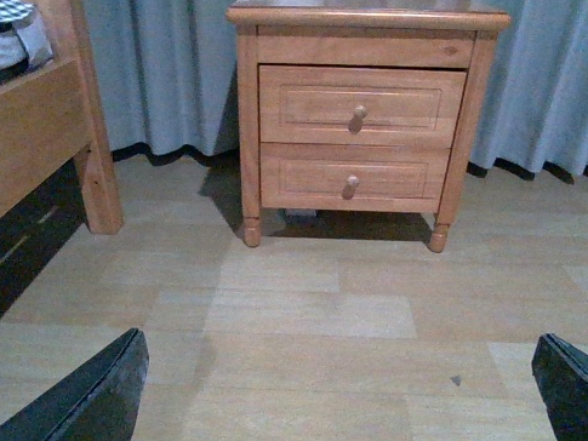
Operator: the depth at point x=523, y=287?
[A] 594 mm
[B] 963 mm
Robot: B
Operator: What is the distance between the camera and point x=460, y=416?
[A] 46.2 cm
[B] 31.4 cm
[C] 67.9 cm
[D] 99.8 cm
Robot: C
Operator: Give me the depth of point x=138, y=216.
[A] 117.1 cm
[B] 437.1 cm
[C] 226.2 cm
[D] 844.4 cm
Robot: A
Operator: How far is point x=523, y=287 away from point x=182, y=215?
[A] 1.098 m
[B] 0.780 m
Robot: B
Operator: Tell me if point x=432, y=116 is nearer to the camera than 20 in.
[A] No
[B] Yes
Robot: A
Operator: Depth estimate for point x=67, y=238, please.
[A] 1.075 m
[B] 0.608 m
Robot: A
